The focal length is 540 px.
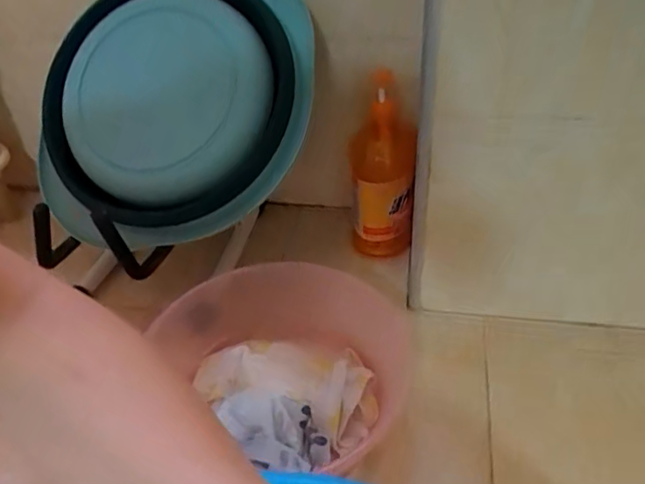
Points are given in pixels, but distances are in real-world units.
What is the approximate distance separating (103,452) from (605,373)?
601mm

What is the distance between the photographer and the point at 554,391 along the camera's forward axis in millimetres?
641

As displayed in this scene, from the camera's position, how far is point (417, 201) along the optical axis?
68.1 centimetres

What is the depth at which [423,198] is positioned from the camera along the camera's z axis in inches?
26.47

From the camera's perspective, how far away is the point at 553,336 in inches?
27.23

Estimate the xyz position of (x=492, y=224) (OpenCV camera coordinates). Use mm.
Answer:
(218, -23, 700)

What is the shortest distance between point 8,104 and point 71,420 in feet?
2.810

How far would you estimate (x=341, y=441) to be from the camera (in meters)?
0.565

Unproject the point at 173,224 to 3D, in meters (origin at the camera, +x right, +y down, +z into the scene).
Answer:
(-0.182, -0.021, 0.667)

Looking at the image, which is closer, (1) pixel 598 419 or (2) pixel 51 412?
(2) pixel 51 412

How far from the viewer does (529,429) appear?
60.7cm

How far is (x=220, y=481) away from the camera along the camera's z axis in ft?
0.825

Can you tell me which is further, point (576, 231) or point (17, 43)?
point (17, 43)

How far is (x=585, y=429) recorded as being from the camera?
0.606 meters

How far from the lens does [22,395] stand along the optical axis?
251mm

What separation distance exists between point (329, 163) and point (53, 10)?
470 millimetres

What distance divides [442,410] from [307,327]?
0.617ft

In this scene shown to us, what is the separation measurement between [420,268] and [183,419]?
559mm

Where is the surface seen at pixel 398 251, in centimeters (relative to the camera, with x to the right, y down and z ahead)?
(11.5, 1.4, 82.7)

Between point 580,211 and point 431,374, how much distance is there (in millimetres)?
266

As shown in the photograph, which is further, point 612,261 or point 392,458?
point 612,261

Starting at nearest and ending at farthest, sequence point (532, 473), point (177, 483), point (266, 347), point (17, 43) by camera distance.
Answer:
point (177, 483) < point (532, 473) < point (266, 347) < point (17, 43)

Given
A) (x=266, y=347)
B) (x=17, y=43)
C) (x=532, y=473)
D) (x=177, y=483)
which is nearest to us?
(x=177, y=483)
